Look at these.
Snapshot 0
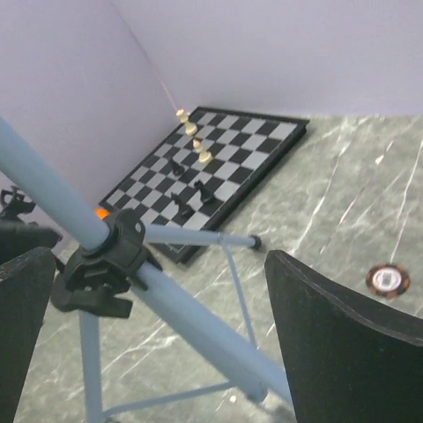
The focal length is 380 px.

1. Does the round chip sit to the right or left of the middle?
right
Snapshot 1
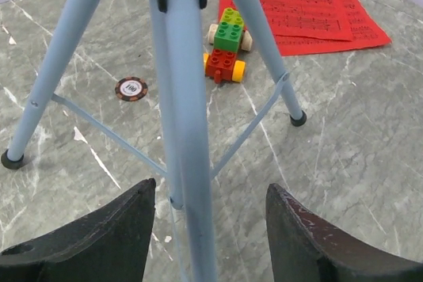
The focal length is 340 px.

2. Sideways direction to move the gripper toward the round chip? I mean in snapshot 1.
left
